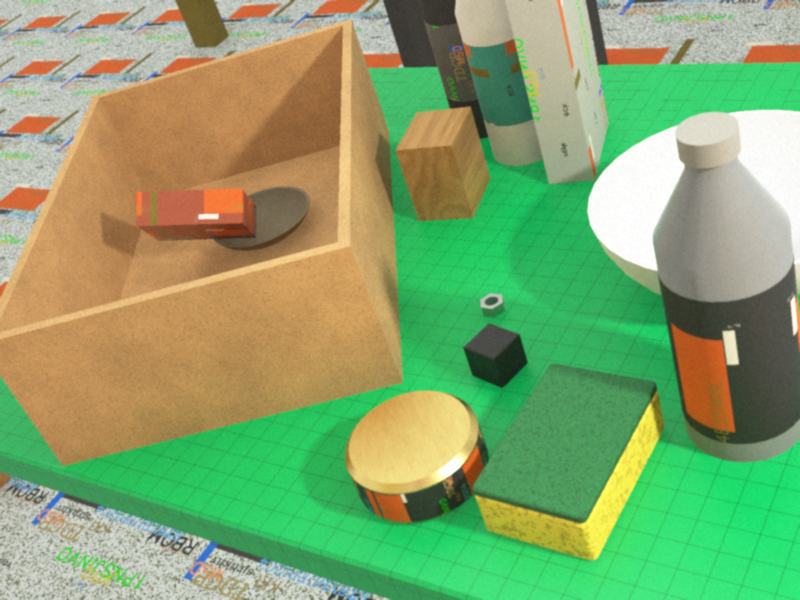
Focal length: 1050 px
What is the distance between the spot at 464,188 and the box at pixel 196,214, measured point to point? [mm] Return JSON. Answer: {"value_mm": 221}
How far off is the spot at 786,231 from whoever took this picture? [mm] Return JSON. Answer: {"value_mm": 522}
Please tell me the depth of the nut at pixel 492,305 as seen from the camera. [mm] Return JSON. Answer: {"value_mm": 761}
What depth does the camera see the bowl at pixel 272,217 at? [mm] Return JSON. Answer: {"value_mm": 957}
Of the two, the bottle at pixel 729,298 and the spot at 464,188, which is closest to the camera? Return JSON. Answer: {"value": "bottle at pixel 729,298"}
Camera distance of the spot at 138,236? [mm] Return JSON. Answer: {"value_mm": 1011}
Relative to the camera, is the spot at 92,327 farther off than the box at pixel 196,214? Return JSON. Answer: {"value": false}
Which is closer to where the photo was taken from, the spot at 707,206 or the spot at 548,192? Return JSON. Answer: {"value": "spot at 707,206"}
